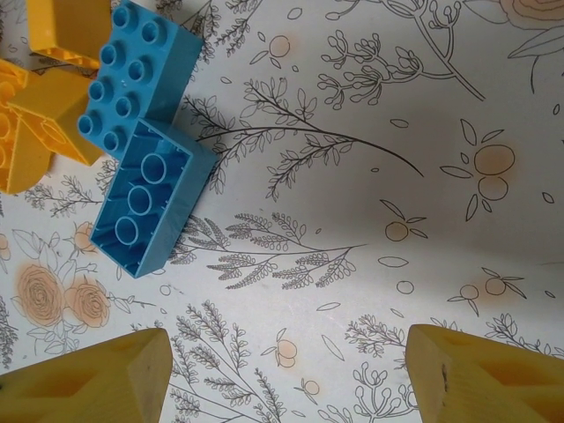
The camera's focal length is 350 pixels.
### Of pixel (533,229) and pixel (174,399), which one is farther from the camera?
pixel (174,399)

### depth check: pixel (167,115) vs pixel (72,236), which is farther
pixel (72,236)

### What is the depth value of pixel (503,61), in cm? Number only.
11.7

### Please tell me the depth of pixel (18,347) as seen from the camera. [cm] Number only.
22.3

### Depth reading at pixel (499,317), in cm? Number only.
12.7

